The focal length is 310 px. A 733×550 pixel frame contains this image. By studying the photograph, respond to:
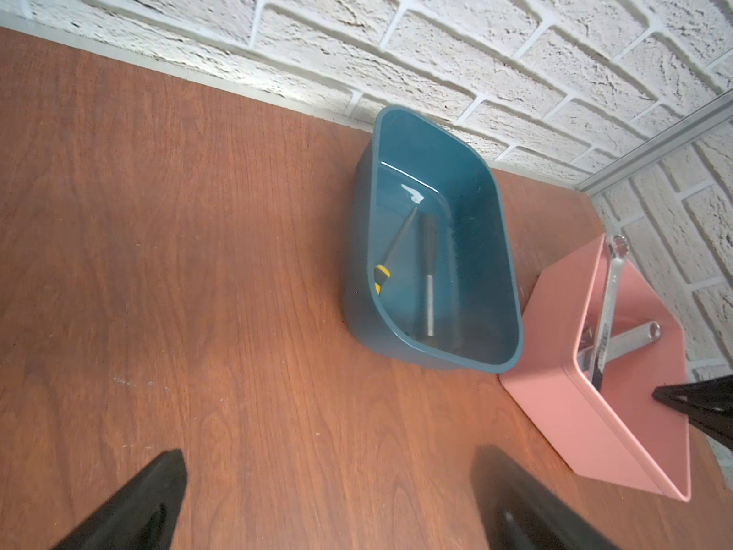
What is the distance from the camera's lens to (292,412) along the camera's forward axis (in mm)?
226

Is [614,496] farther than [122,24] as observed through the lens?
Yes

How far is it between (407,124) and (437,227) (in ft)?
0.364

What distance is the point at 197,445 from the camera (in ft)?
0.614

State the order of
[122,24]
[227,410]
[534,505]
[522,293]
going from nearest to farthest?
[534,505], [227,410], [122,24], [522,293]

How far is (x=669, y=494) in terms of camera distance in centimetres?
30.1

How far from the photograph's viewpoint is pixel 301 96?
368mm

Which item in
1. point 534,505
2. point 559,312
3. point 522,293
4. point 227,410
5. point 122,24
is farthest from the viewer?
point 522,293

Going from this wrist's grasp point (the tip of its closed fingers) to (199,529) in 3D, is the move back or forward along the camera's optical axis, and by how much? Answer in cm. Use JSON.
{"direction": "forward", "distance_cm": 7.9}

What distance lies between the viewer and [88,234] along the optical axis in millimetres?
195

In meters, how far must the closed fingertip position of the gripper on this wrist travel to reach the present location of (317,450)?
0.153

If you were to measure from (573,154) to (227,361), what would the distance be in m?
0.689

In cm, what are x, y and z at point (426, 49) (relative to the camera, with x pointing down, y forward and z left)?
(-24.0, 36.1, -6.6)

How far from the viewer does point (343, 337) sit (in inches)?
10.63

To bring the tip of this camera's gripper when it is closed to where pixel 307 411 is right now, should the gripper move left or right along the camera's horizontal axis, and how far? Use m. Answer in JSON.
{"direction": "left", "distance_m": 0.036}

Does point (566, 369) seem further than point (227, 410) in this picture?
Yes

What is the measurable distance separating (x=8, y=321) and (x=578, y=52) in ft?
2.020

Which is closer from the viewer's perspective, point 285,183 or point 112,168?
point 112,168

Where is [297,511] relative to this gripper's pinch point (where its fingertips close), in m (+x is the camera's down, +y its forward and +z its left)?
(0.101, 0.111, 0.038)

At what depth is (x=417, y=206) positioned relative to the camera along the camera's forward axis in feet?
1.243

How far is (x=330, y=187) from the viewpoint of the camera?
327mm

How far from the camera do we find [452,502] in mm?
268

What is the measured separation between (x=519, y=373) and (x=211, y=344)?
29.4 centimetres

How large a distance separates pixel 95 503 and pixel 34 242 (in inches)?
6.12

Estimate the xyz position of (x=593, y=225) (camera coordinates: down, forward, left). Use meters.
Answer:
(-0.089, 0.639, -0.428)

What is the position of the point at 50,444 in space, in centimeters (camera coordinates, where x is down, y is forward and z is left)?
(8.8, 15.1, 17.5)

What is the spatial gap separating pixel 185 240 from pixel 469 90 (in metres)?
0.399
